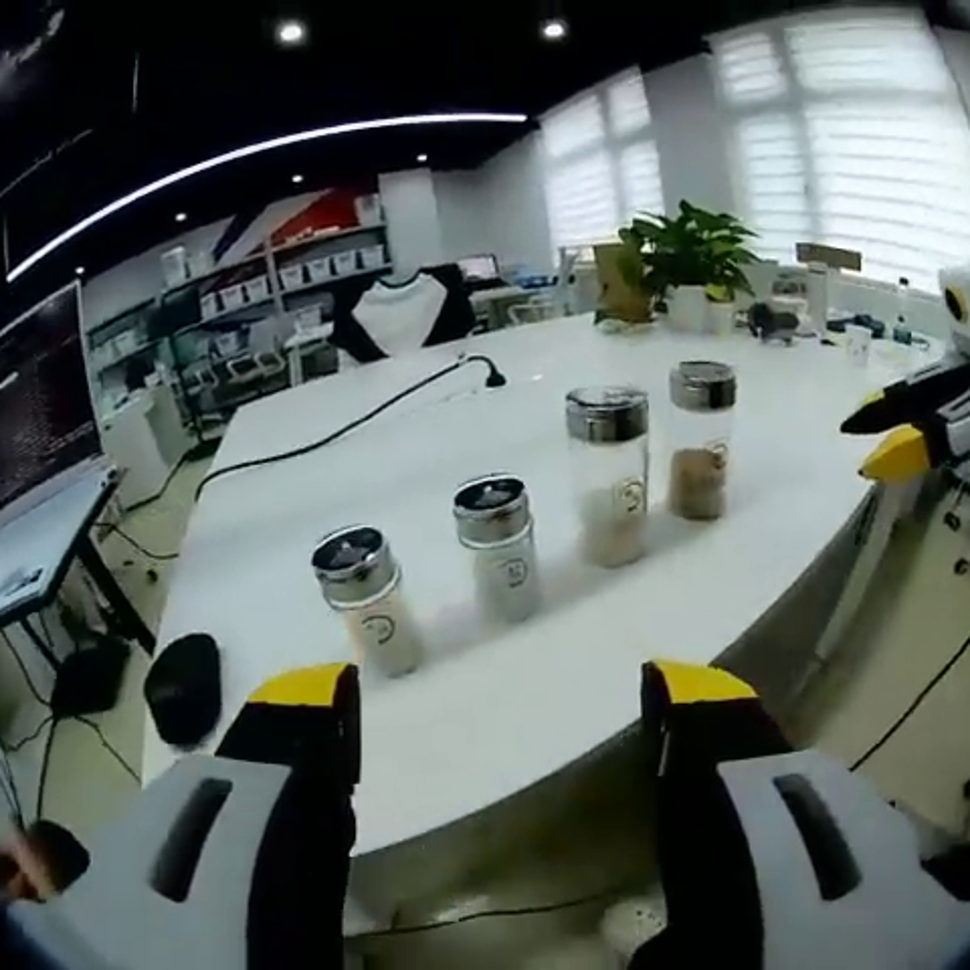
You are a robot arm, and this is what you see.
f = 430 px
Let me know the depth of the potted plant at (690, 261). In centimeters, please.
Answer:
Estimated at 89.8 cm.
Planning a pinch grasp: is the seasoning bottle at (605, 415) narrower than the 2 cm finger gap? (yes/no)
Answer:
no
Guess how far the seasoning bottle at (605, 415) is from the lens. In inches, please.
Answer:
Approximately 8.7 in.
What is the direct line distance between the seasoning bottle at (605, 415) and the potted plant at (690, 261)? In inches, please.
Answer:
I get 37.2 in.
